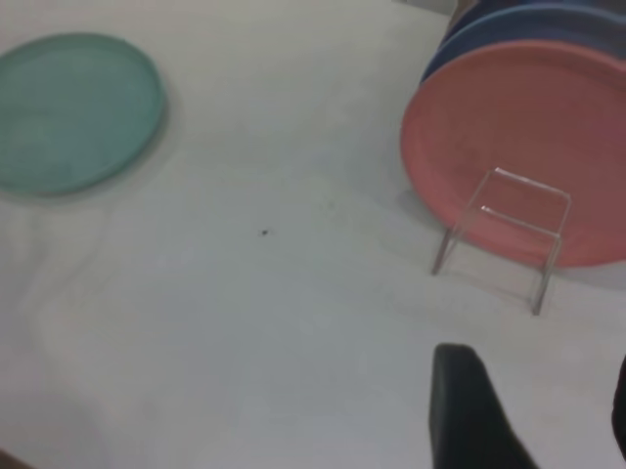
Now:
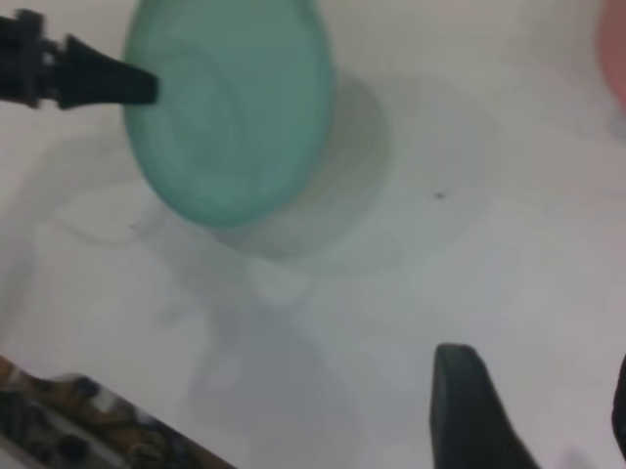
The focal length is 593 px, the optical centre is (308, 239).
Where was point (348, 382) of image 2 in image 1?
[158, 379]
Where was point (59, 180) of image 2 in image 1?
out of view
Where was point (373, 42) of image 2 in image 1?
[225, 93]
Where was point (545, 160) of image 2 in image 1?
[351, 214]
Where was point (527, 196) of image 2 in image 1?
[334, 239]
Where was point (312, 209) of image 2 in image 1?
[147, 221]
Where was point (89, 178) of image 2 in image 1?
out of view
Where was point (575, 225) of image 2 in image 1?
[367, 266]
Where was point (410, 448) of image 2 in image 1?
[208, 440]
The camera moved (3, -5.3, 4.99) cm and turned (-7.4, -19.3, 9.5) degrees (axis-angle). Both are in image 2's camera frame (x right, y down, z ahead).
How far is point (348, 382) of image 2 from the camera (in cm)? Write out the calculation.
In image 1: (158, 379)
Lens distortion: small
Without the rotation = (158, 379) rotated by (7.4, 19.3, -9.5) degrees = (379, 303)
Parallax in y = 303 - 382 = -79 px
Pixels from centre = 303 - 239 = 64 px
Depth = (focal length * move down - pixels from centre * move ahead) / parallax = (593 * (-5.3) - 64 * 4.99) / (-79) = (-3142.9 - 319.36) / (-79) = -3462.26 / (-79) = 43.8 cm
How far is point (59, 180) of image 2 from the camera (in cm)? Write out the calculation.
In image 1: out of view, so can't triangulate
Depth by eye: about 65.3 cm
